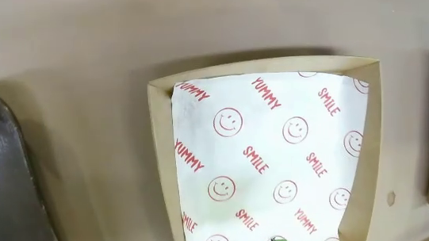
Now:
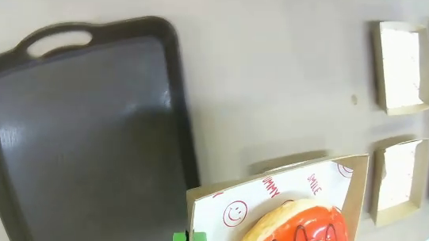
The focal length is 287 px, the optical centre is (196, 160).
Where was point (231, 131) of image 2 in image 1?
out of view
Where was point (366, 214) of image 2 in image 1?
out of view
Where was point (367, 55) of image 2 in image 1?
[426, 118]
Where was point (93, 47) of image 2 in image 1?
out of view
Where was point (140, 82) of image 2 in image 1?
[0, 199]
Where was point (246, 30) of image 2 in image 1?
[184, 89]
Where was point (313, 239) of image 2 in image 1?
out of view
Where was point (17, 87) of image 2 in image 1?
out of view
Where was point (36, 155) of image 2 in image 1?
out of view
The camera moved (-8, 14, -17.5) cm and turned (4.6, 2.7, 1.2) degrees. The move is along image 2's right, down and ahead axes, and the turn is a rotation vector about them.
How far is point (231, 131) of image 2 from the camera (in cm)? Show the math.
Match in image 1: out of view, so can't triangulate
Estimated depth: about 37.6 cm
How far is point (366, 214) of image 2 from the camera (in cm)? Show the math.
Match in image 1: out of view, so can't triangulate
Estimated depth: about 45.5 cm
